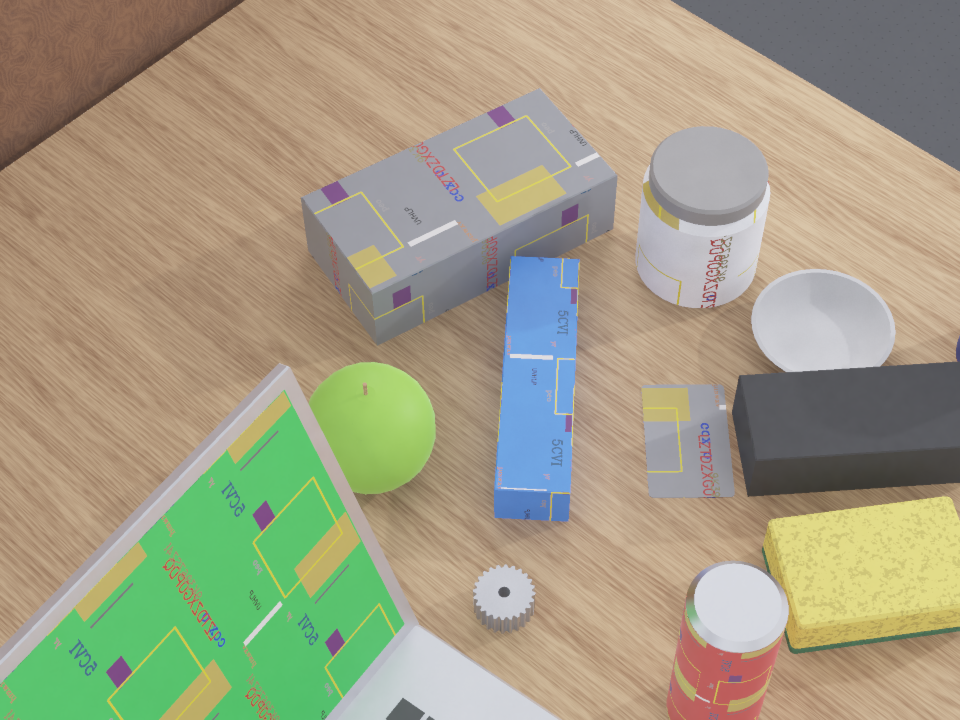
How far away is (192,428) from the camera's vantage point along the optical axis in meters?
1.111

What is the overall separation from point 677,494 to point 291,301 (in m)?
0.296

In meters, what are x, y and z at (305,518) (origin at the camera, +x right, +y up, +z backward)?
(-0.093, -0.084, -0.915)

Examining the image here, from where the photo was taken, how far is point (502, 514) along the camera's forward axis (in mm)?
1065

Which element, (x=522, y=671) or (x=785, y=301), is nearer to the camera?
(x=522, y=671)

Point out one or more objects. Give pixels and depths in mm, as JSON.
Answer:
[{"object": "box", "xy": [537, 390], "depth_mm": 1084}, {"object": "can", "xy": [727, 643], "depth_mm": 873}]

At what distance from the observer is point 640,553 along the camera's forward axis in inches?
41.51

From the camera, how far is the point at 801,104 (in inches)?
50.14

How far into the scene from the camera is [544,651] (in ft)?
3.336

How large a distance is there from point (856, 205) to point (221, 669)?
581 mm

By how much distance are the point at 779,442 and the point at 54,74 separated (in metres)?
0.593

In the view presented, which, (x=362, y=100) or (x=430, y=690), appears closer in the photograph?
(x=430, y=690)

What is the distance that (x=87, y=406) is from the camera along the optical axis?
1122mm

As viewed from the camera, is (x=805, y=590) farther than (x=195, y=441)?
No

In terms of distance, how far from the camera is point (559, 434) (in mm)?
1064

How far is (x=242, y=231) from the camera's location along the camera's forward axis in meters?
1.207

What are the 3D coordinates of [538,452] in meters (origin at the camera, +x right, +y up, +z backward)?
(0.036, -0.057, -1.057)

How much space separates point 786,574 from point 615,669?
115mm
